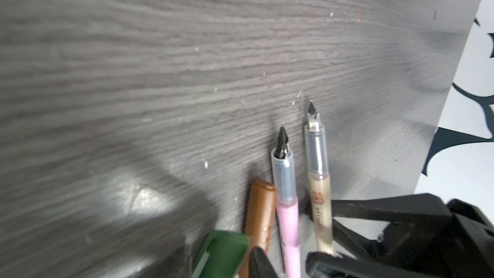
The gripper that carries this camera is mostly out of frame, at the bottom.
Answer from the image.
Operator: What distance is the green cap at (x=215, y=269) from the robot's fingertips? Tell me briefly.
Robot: Roughly 0.2cm.
